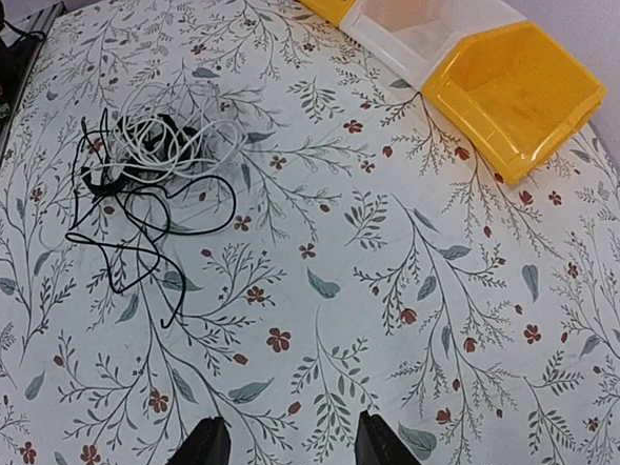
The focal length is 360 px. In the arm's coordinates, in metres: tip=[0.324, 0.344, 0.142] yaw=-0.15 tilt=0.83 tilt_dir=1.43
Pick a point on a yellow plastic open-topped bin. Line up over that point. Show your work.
Yellow plastic open-topped bin: pixel (490, 69)
Spot straight below the gripper: (292, 408)
Offset right in the picture ≈ 0.221 m
Offset up in the picture ≈ 0.301 m
Picture right, in the arm's axes = (cos(yaw), sin(yaw)) = (cos(-0.15), sin(-0.15)) = (0.989, -0.149)
Picture up, in the arm's axes = (-sin(yaw), cos(yaw)) = (0.149, 0.989)
Move = offset right × picture right + offset up × picture up = 0.221 × (0.989, -0.149) + 0.301 × (0.149, 0.989) = (0.263, 0.265) m
New position = tip + move = (0.324, 0.344) + (0.263, 0.265) = (0.587, 0.609) m
Length of the move = √(0.263² + 0.265²) = 0.373 m
Lined up before moving (within 0.02 m)? 0.373 ≥ 0.02, so no
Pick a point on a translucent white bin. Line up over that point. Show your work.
Translucent white bin: pixel (411, 33)
Spot straight below the gripper: (292, 408)
Offset right in the picture ≈ 0.158 m
Offset up in the picture ≈ 0.393 m
Picture right, in the arm's axes = (cos(yaw), sin(yaw)) = (cos(-0.15), sin(-0.15)) = (0.989, -0.149)
Picture up, in the arm's axes = (-sin(yaw), cos(yaw)) = (0.149, 0.989)
Move = offset right × picture right + offset up × picture up = 0.158 × (0.989, -0.149) + 0.393 × (0.149, 0.989) = (0.215, 0.365) m
New position = tip + move = (0.324, 0.344) + (0.215, 0.365) = (0.539, 0.709) m
Length of the move = √(0.215² + 0.365²) = 0.424 m
Lined up before moving (within 0.02 m)? 0.424 ≥ 0.02, so no
